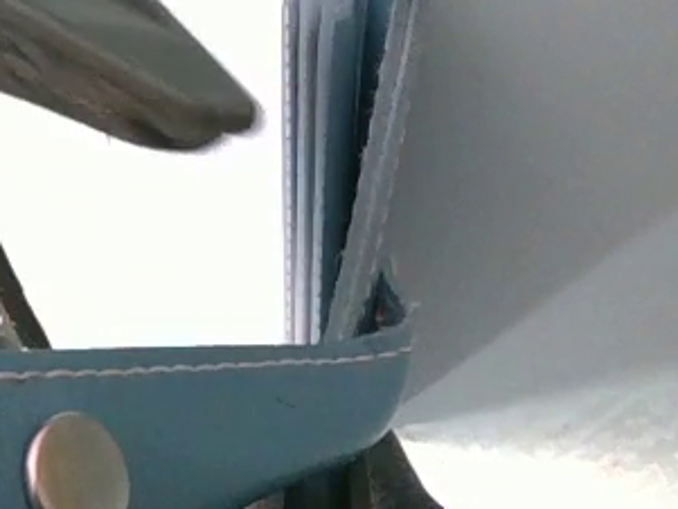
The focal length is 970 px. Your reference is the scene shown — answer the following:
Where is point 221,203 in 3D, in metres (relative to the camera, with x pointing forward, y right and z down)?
(0.217, -0.026, -0.011)

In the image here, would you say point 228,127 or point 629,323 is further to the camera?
point 629,323

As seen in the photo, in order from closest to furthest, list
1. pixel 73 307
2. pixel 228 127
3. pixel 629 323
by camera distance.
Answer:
pixel 228 127, pixel 629 323, pixel 73 307

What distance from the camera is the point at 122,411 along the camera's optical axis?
0.07m

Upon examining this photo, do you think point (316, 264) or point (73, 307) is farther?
point (73, 307)

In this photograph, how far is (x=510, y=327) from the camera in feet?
0.54

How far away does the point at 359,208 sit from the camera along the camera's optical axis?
10.0cm

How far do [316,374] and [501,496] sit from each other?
0.09 metres

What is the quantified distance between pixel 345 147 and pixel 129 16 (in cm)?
2.6

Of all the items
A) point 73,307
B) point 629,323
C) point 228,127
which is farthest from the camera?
point 73,307

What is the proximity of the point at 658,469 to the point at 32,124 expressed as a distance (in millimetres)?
195

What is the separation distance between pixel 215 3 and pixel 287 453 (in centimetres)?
13.2

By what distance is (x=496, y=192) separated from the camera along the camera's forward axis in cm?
16.0

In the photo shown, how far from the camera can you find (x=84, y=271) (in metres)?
0.27

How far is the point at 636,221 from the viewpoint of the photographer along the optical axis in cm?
14.3

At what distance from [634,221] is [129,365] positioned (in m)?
0.09

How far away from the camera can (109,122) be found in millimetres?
81

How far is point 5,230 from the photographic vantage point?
30.4 cm

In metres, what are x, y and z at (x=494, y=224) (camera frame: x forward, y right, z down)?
(0.162, 0.026, -0.005)

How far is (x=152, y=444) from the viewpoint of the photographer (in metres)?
0.07

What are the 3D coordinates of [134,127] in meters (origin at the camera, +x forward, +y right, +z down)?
(0.082, -0.017, -0.010)

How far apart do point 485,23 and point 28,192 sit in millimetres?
176
